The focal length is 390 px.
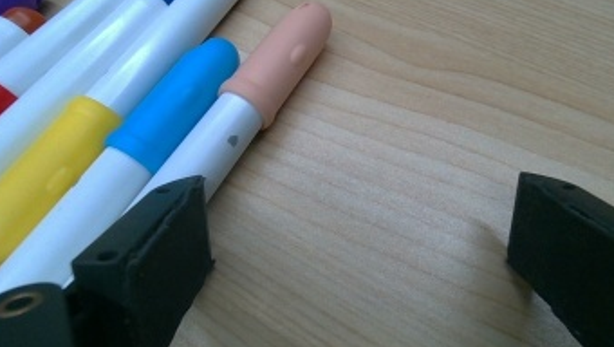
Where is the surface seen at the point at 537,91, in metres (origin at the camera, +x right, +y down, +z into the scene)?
(0.075, -0.027, 0.124)

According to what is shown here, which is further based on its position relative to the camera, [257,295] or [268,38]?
[268,38]

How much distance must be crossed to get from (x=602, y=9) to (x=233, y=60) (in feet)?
0.45

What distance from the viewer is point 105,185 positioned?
0.281ft

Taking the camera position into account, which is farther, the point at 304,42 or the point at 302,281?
the point at 304,42

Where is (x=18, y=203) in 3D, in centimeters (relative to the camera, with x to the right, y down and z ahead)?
(-6.0, 0.6, 8.4)

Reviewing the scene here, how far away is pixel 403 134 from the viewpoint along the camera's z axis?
118 millimetres

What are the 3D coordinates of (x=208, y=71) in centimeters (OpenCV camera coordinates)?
(-2.7, -2.9, 11.1)

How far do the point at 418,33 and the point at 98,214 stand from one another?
0.378ft

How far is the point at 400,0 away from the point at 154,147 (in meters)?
0.11

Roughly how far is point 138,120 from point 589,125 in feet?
0.43

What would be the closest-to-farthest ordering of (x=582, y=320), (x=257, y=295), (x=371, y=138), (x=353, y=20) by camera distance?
(x=582, y=320) → (x=257, y=295) → (x=371, y=138) → (x=353, y=20)

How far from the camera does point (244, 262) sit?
0.10m

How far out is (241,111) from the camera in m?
0.11

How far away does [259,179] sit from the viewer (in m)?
0.11

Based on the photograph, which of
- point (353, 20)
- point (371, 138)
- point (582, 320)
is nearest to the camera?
point (582, 320)

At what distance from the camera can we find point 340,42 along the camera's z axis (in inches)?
5.39

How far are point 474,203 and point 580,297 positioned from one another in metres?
0.04

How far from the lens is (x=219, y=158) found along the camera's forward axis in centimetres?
10.1

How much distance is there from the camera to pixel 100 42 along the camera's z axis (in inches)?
4.48

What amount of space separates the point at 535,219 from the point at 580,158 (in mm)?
52

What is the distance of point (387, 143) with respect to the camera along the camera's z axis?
11.7 cm

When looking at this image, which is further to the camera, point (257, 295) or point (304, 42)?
point (304, 42)
